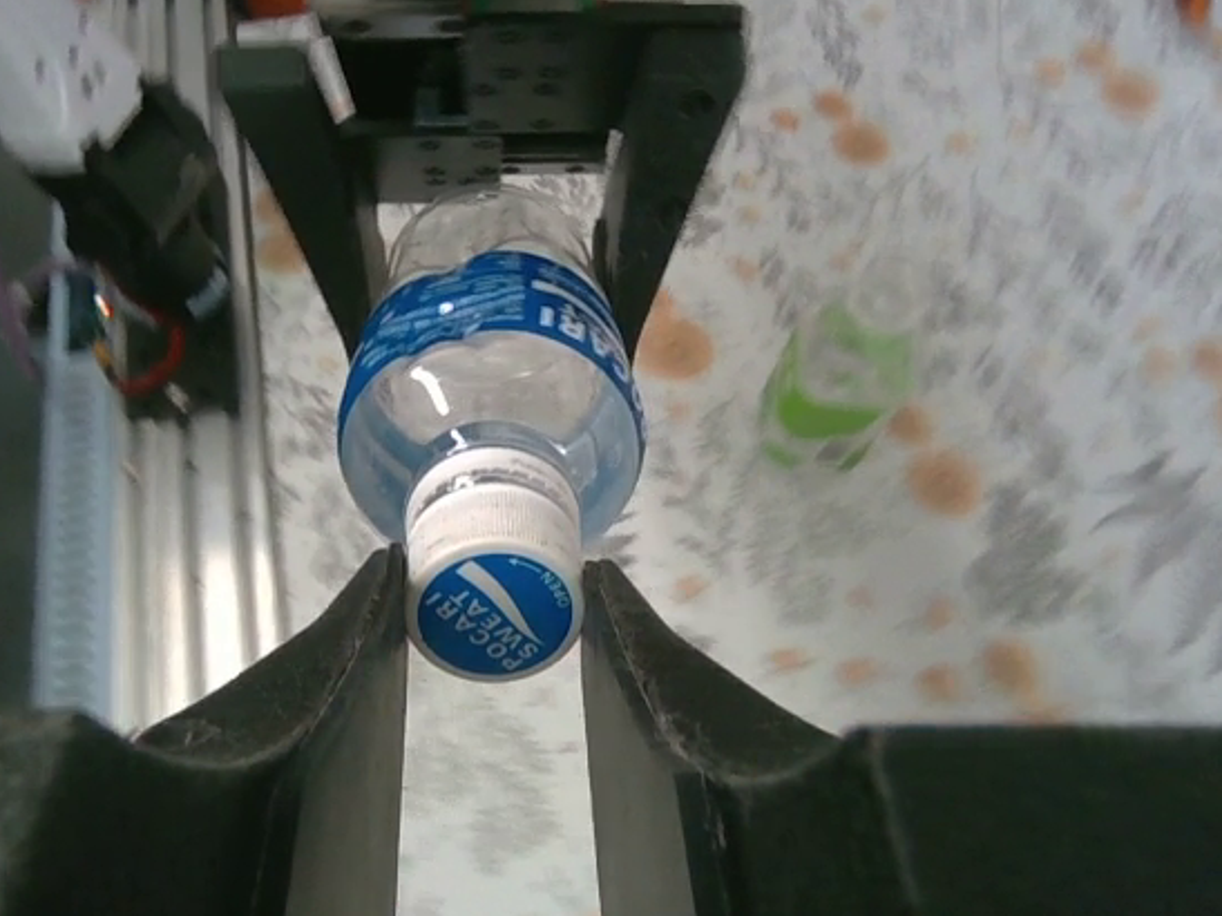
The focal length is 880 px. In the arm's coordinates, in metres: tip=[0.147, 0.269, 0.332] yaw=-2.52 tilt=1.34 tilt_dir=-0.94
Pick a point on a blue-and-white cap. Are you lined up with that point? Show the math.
Blue-and-white cap: pixel (492, 595)
Spot straight below the gripper: (501, 574)
Error right in the picture ≈ 0.000 m
Error up in the picture ≈ -0.012 m
Picture right, in the arm's axes = (cos(yaw), sin(yaw)) = (cos(-2.52), sin(-2.52)) = (-0.813, -0.582)
Picture up, in the arm's axes = (-sin(yaw), cos(yaw)) = (0.582, -0.813)
Move = error right · picture right + error up · picture up = 0.000 · (-0.813, -0.582) + (-0.012) · (0.582, -0.813) = (-0.007, 0.010) m
Goal = tip + move = (0.147, 0.269) + (-0.007, 0.010) = (0.140, 0.279) m
Distance to move = √((-0.007)² + 0.010²) = 0.012 m
Lined up (within 0.02 m)? 0.012 < 0.02, so yes
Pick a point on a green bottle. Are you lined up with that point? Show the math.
Green bottle: pixel (832, 387)
Spot straight below the gripper: (501, 574)
Error right in the picture ≈ 0.148 m
Error up in the picture ≈ 0.171 m
Picture right, in the arm's axes = (cos(yaw), sin(yaw)) = (cos(-2.52), sin(-2.52)) = (-0.813, -0.582)
Picture up, in the arm's axes = (-sin(yaw), cos(yaw)) = (0.582, -0.813)
Move = error right · picture right + error up · picture up = 0.148 · (-0.813, -0.582) + 0.171 · (0.582, -0.813) = (-0.021, -0.225) m
Goal = tip + move = (0.147, 0.269) + (-0.021, -0.225) = (0.126, 0.044) m
Distance to move = √((-0.021)² + (-0.225)²) = 0.226 m
Lined up (within 0.02 m)? 0.226 ≥ 0.02, so no
